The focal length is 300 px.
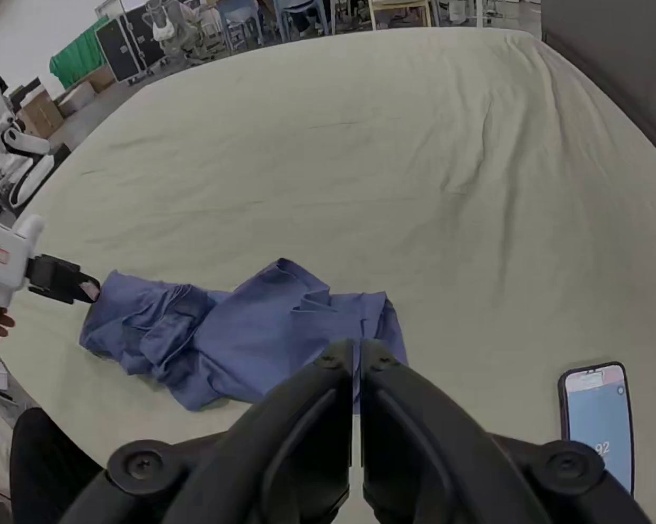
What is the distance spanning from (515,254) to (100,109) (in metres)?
6.02

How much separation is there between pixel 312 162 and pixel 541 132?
0.42m

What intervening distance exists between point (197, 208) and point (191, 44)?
12.756ft

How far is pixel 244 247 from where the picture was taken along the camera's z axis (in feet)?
1.36

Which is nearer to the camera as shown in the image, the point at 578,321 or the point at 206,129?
the point at 578,321

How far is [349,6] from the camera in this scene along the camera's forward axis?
9.877 feet

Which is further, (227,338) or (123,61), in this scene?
(123,61)

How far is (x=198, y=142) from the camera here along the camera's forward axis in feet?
2.13

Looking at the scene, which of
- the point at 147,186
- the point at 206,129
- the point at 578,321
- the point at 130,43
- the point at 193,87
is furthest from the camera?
the point at 130,43

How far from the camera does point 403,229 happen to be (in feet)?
1.22

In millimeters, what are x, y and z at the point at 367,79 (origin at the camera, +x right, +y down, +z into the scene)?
(94, -459, 664)

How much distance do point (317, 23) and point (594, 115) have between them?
353.6 centimetres

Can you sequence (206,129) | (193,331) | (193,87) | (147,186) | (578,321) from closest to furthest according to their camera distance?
(578,321), (193,331), (147,186), (206,129), (193,87)

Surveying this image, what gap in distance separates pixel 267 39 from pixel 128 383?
4.04m

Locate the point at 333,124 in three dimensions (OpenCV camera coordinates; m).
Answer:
(0.007, -0.273, 0.558)

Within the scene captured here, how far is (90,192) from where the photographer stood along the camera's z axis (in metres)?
0.66

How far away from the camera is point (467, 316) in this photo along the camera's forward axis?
28.9 centimetres

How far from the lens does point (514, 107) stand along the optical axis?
0.47 metres

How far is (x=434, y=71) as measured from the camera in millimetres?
631

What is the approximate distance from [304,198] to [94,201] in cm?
60.4

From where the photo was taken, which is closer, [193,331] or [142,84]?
[193,331]

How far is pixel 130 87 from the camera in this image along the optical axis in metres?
4.04

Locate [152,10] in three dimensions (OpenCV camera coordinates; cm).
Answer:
(-215.0, -277.4, 226.8)
